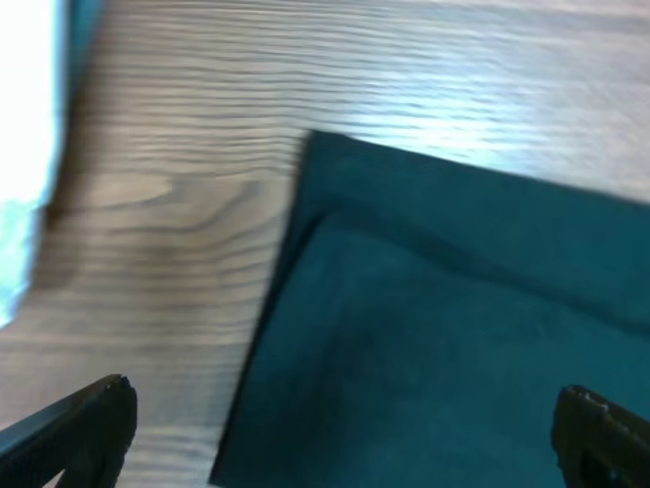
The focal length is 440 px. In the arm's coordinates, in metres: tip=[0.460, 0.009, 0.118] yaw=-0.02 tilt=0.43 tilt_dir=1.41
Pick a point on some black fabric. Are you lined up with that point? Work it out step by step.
Black fabric: at (482, 286)
Going straight down, the gripper lands at: (329, 306)
Gap right in the image ≈ 0.077 m
Gap up in the image ≈ 0.011 m
Image right, in the arm's axes = (cos(yaw), sin(yaw)) = (cos(-0.02), sin(-0.02)) = (1.000, -0.020)
Image up, in the arm's axes = (-sin(yaw), cos(yaw)) = (0.020, 1.000)
Move = gap right × image right + gap up × image up = 0.077 × (1.000, -0.020) + 0.011 × (0.020, 1.000) = (0.077, 0.009) m
Goal = tip + move = (0.460, 0.009) + (0.077, 0.009) = (0.537, 0.018) m
Length of the move = √(0.077² + 0.009²) = 0.078 m
Lined up (within 0.02 m)? 0.078 ≥ 0.02, so no
